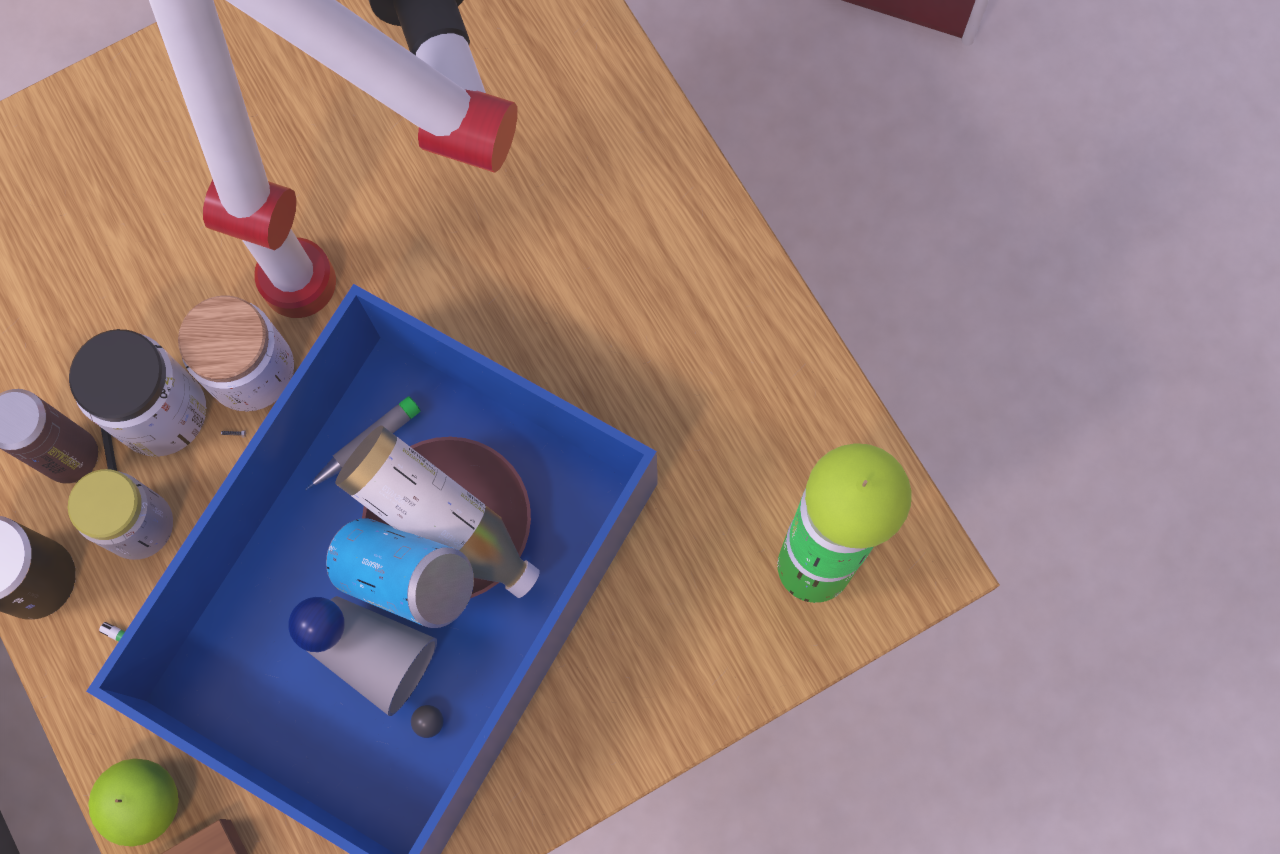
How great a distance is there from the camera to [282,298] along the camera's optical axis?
143.7 centimetres

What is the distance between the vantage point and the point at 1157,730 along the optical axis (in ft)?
6.533

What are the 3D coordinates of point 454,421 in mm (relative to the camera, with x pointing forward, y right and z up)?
(1437, -170, 5)

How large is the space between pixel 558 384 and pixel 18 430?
1.529 ft

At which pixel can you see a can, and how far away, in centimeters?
[45,437], 132.1 centimeters

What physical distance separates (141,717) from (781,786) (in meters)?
0.953

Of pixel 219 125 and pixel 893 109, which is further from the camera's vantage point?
pixel 893 109

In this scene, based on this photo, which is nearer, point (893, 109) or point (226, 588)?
point (226, 588)

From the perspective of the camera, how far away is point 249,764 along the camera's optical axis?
4.462 feet

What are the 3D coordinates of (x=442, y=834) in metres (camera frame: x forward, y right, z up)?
(1.290, -0.162, -0.335)

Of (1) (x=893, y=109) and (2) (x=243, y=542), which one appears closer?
(2) (x=243, y=542)

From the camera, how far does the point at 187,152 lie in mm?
1515

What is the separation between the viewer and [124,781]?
129.9 cm

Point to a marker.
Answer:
(388, 420)

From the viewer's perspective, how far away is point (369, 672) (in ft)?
4.300

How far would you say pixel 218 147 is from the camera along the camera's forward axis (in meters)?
1.190

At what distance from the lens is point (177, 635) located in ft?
4.482

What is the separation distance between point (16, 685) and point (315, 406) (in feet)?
2.943

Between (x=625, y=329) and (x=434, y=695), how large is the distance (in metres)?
0.376
